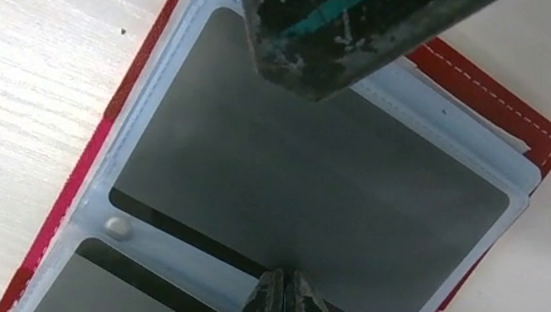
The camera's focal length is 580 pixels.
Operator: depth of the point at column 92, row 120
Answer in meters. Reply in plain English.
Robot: The camera is separated from the point at column 92, row 120 by 0.140 meters.
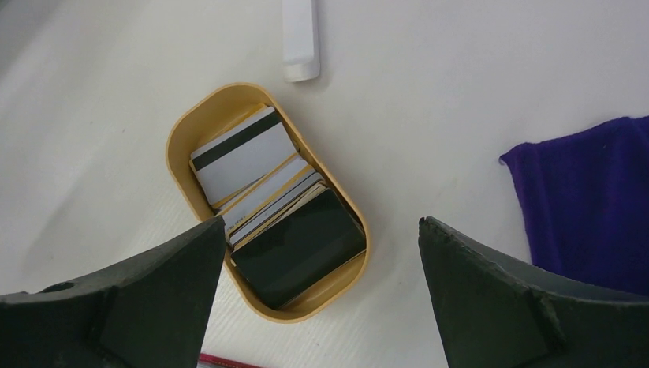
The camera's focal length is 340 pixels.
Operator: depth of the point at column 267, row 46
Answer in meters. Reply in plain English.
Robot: The camera is separated from the point at column 267, row 46 by 0.329 meters.
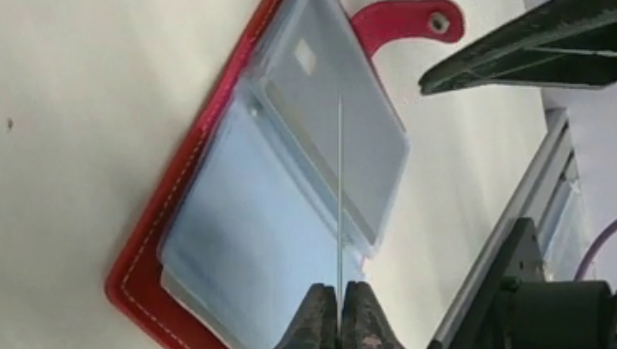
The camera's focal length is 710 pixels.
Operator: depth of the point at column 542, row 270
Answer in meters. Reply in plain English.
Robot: The camera is separated from the point at column 542, row 270 by 0.499 meters.
